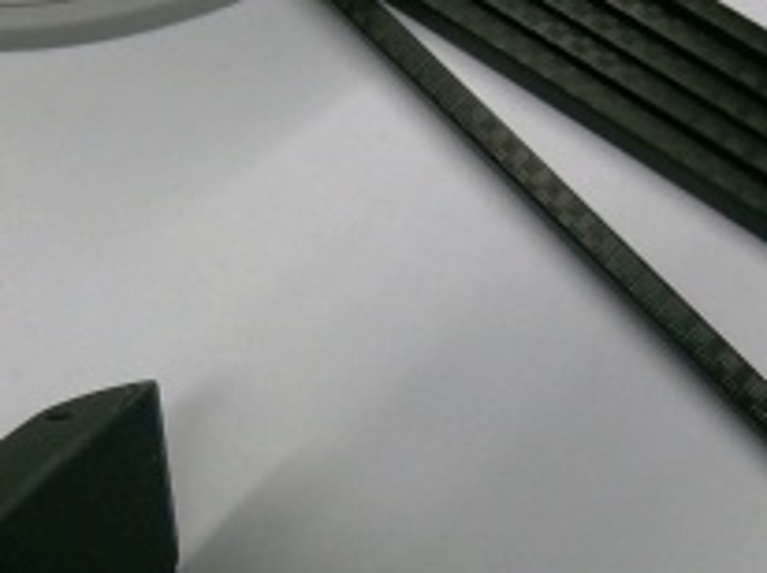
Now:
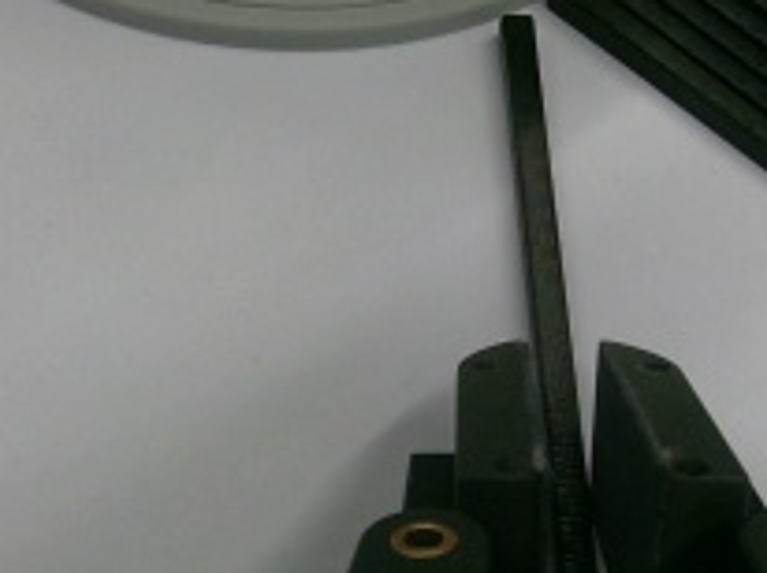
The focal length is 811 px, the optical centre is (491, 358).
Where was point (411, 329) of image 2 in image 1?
[140, 313]
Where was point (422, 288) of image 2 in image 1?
[156, 270]
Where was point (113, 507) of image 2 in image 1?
out of view
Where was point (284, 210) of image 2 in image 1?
[28, 207]
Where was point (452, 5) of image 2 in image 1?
out of view
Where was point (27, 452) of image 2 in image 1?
out of view
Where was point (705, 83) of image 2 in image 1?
[477, 21]
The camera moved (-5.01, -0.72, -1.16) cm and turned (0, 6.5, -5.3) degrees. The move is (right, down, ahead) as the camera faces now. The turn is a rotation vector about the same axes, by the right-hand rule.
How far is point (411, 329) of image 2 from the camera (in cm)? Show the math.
Match in image 1: (140, 313)
Lens distortion: small
Without the rotation = (140, 313) rotated by (0, -6.5, 5.3) degrees = (31, 272)
Disparity in x = 31 − 411 = -380 px
Pixels from centre = 31 − 491 = -460 px
Depth = (focal length × move right − pixels from centre × move ahead) ÷ disparity = (811 × (-5.01) − (-460) × (-1.16)) ÷ (-380) = (-4063.11 − 533.6) ÷ (-380) = -4596.71 ÷ (-380) = 12.1 cm
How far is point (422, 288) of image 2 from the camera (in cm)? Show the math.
Match in image 1: (156, 270)
Lens distortion: small
Without the rotation = (156, 270) rotated by (0, -6.5, 5.3) degrees = (53, 228)
Disparity in x = 53 − 422 = -369 px
Pixels from centre = 53 − 491 = -438 px
Depth = (focal length × move right − pixels from centre × move ahead) ÷ disparity = (811 × (-5.01) − (-438) × (-1.16)) ÷ (-369) = (-4063.11 − 508.08) ÷ (-369) = -4571.19 ÷ (-369) = 12.4 cm
